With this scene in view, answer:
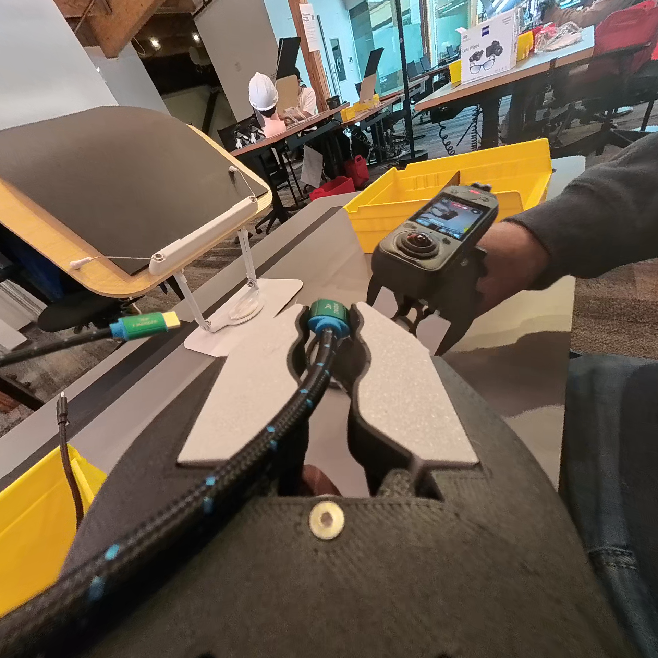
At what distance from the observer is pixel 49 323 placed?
57.14 inches

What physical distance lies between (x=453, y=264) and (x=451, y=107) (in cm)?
197.2

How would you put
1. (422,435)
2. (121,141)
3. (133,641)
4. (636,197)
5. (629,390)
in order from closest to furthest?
(133,641)
(422,435)
(636,197)
(629,390)
(121,141)

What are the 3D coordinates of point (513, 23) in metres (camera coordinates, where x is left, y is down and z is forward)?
(-0.880, -1.455, 1.317)

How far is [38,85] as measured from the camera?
3.110 m

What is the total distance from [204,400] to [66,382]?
2790 millimetres

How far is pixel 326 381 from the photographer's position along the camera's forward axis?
0.088 m

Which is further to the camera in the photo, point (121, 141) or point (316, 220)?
point (316, 220)

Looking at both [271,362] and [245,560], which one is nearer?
[245,560]

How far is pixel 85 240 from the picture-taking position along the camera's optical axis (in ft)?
1.149

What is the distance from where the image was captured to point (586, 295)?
1.185 m

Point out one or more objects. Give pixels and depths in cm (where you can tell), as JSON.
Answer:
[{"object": "black braided cable", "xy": [249, 459]}, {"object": "tabletop", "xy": [505, 338], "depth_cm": 31.4}, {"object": "blue strain relief", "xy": [323, 324], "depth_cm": 11.4}, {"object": "yellow bin", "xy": [420, 199]}]

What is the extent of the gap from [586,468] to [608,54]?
2.495 m

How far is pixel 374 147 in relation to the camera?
3.770m

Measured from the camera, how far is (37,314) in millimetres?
3297

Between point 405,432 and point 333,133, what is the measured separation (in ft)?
12.533

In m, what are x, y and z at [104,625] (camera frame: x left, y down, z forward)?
(0.031, 0.041, 0.038)

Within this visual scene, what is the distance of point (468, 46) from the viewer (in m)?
1.465
